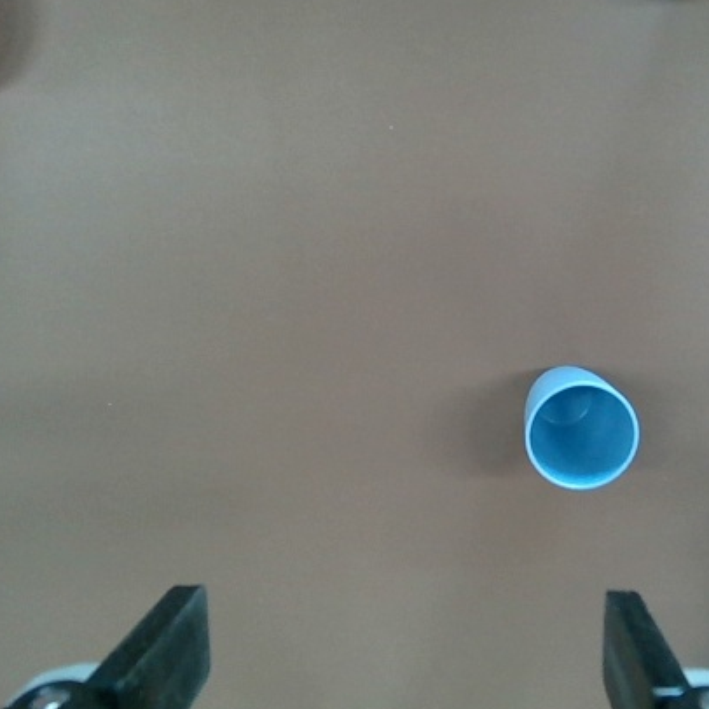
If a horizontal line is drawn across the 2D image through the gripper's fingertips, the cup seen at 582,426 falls above it.
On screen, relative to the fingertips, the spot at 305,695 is lower.
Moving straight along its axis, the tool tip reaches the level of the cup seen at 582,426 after 0.392 m.
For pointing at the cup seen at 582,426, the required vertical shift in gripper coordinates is down.
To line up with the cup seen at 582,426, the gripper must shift right.
